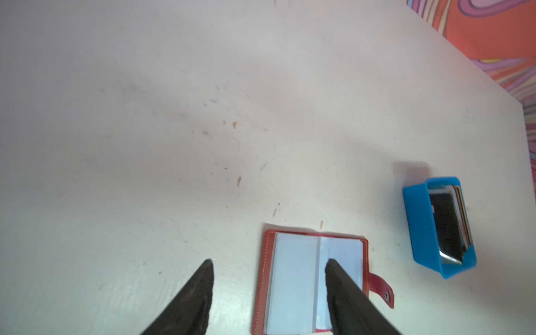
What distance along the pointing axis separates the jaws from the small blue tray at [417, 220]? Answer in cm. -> ~15.7 centimetres.
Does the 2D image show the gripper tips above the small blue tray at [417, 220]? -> No.
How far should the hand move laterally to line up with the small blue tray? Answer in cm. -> Right by 23.2 centimetres.
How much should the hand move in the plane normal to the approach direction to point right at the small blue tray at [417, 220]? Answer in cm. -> Right by 23.2 centimetres, down by 11.4 centimetres.
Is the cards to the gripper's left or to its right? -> Right.
